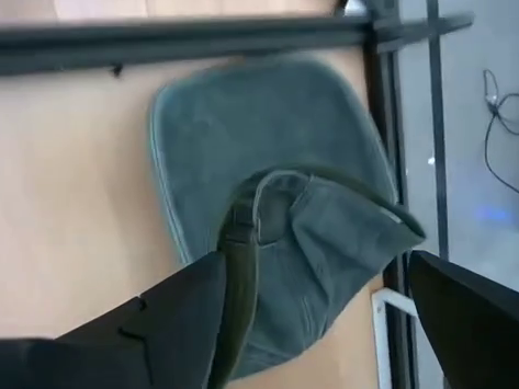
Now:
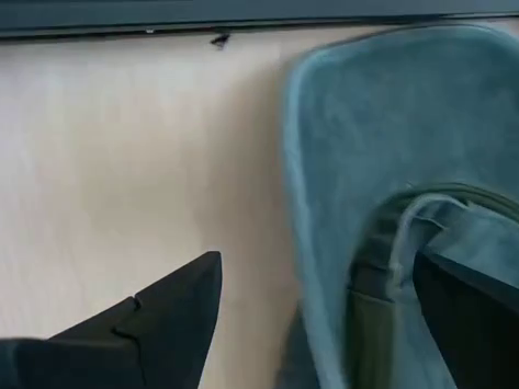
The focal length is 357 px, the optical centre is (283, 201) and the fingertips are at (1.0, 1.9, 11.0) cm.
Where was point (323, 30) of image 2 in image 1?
[189, 61]
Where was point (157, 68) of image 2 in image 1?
[70, 95]
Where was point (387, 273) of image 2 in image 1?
[252, 226]
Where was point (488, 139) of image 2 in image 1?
[317, 133]
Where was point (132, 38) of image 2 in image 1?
[50, 72]
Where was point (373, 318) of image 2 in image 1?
[243, 258]
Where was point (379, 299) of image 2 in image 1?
[243, 245]
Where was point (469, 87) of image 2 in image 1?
[300, 98]
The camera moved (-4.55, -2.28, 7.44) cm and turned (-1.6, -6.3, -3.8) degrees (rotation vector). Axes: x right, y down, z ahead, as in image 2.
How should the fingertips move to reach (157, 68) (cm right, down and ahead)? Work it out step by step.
In image 1: (70, 95)
Lens distortion: small, but the point shifts too little to triangulate reliably
Estimated depth ~ 12.2 cm
Right of the camera = (x - centre x) * depth / focal length = (157 - 283) * 12.2 / 357 = -4.3 cm
Down from the camera = (y - centre y) * depth / focal length = (68 - 201) * 12.2 / 357 = -4.5 cm
Offset = (right, down, depth) - fingertips = (-4.3, -4.5, 12.2) - (1.0, 1.9, 11.0) = (-5.3, -6.4, 1.2) cm
Would closing now pinch that exact spot? no
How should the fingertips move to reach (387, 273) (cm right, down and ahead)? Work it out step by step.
In image 1: (252, 226)
Lens distortion: small
Corrected for the turn = (252, 226) rotated by (1.6, 6.3, 3.8) degrees = (290, 215)
Parallax in x = 290 - 387 = -97 px
Pixels from centre = 290 - 283 = 7 px
Depth = (focal length * move right - pixels from centre * move ahead) / parallax = (357 * (-4.55) - 7 * 7.44) / (-97) = (-1624.35 - 52.08) / (-97) = -1676.43 / (-97) = 17.3 cm
Right of the camera = (x - centre x) * depth / focal length = (387 - 283) * 17.3 / 357 = 5.0 cm
Down from the camera = (y - centre y) * depth / focal length = (273 - 201) * 17.3 / 357 = 3.5 cm
Offset = (right, down, depth) - fingertips = (5.0, 3.5, 17.3) - (1.0, 1.9, 11.0) = (4.0, 1.6, 6.3) cm
Would closing now pinch that exact spot? no
